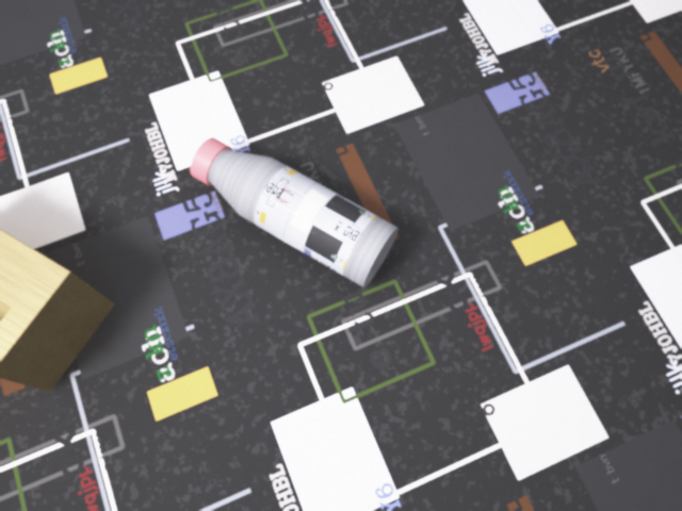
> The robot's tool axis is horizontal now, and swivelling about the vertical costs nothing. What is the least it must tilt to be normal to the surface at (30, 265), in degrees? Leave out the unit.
90
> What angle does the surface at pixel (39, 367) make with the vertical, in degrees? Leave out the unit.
0
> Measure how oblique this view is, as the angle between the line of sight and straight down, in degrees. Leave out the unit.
20
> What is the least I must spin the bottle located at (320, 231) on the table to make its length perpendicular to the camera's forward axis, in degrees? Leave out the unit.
31
